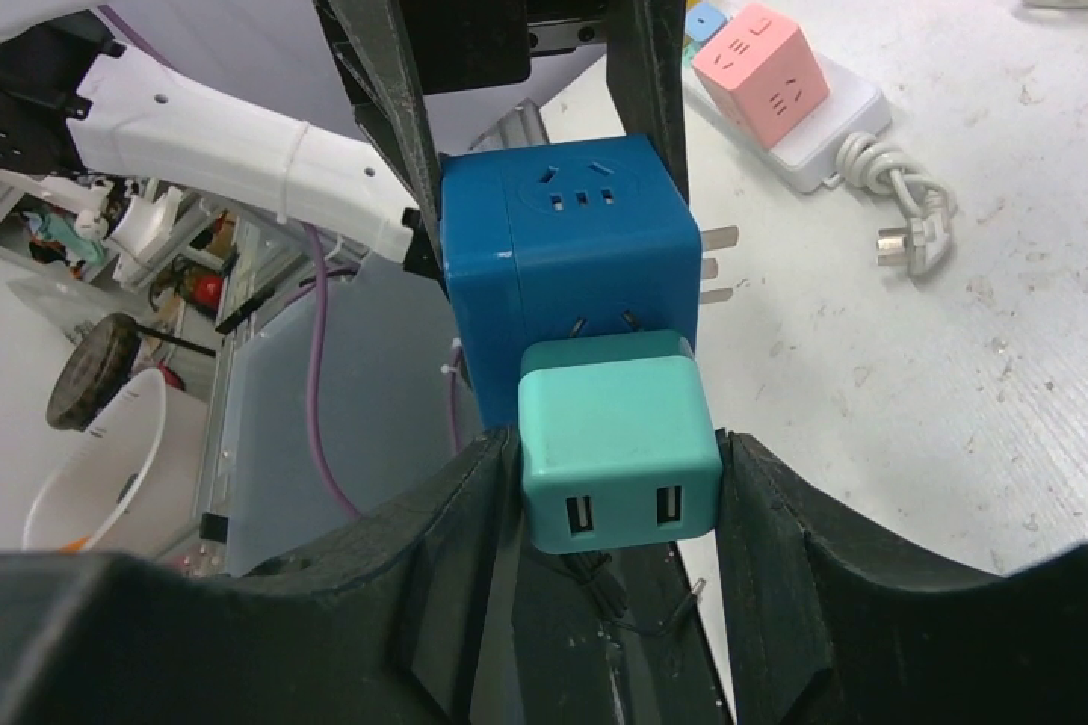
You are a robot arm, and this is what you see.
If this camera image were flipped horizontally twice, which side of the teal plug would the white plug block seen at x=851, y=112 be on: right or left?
Right

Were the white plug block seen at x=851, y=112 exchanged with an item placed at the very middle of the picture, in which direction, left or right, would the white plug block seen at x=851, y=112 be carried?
Left

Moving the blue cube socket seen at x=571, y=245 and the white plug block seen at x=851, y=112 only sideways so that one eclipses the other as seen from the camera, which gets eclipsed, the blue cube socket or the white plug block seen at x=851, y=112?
The white plug block

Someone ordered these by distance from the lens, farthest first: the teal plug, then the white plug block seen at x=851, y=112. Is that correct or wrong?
Wrong

